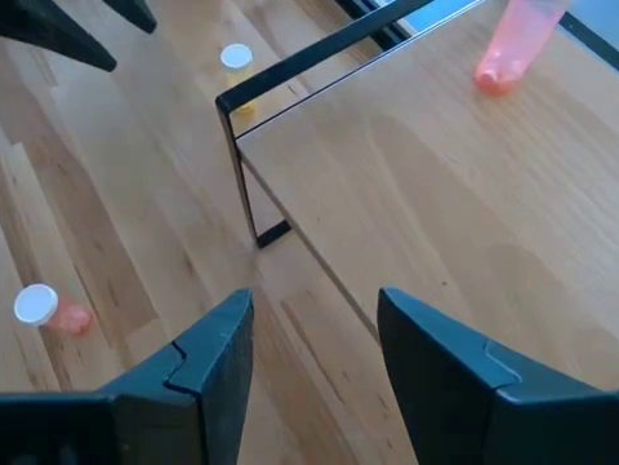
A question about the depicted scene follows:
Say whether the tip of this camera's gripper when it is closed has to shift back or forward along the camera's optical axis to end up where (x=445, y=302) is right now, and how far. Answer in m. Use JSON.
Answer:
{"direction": "forward", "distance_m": 0.079}

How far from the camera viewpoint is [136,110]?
0.41 metres

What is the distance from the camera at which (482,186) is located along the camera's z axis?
21.4 centimetres

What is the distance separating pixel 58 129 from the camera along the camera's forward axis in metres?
0.39

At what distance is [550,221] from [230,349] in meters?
0.19

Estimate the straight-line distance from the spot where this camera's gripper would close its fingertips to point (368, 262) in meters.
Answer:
0.09

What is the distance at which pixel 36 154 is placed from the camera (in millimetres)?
383

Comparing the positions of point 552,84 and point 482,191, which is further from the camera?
point 552,84

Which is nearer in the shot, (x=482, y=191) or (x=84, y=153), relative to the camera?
(x=482, y=191)

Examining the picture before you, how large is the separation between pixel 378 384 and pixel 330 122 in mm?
200

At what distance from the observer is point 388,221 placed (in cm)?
20.3

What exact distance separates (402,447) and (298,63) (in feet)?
0.87

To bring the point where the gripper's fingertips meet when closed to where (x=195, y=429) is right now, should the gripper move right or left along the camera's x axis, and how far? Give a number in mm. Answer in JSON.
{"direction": "left", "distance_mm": 19}

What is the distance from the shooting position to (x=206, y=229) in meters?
0.36

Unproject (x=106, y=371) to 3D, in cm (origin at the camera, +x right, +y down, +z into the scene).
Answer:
(-15.6, 10.6, 30.9)

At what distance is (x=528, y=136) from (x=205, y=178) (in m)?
0.26

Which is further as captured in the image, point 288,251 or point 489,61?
point 288,251

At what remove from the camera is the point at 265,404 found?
30.6 cm

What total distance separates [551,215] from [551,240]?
0.045 ft

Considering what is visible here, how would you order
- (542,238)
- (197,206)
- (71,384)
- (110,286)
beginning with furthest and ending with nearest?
(197,206)
(110,286)
(71,384)
(542,238)

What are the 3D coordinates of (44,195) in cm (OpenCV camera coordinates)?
(-24.3, -3.4, 36.6)

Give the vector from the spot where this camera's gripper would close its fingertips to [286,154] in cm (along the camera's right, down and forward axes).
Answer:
(-1.6, -5.9, 10.6)

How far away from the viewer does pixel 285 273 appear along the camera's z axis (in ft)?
1.13

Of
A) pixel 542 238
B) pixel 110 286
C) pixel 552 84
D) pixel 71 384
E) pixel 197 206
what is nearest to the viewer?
pixel 542 238

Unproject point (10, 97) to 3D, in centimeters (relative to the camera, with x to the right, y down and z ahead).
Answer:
(-30.8, -13.9, 40.8)

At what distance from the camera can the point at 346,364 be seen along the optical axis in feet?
1.05

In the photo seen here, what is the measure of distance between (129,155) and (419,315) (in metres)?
0.36
